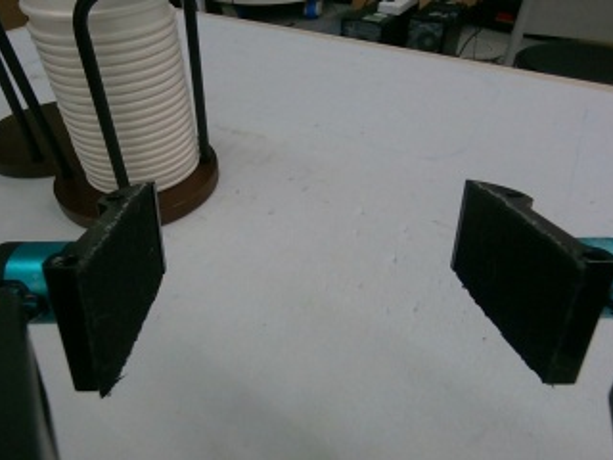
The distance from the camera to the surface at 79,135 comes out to 22.5 cm.
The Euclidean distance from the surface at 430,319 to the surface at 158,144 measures 17.4 cm.
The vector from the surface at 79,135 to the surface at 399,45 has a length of 171.2 cm.
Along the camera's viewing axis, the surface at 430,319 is 20.1 cm out.
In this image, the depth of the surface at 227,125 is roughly 34.2 cm.
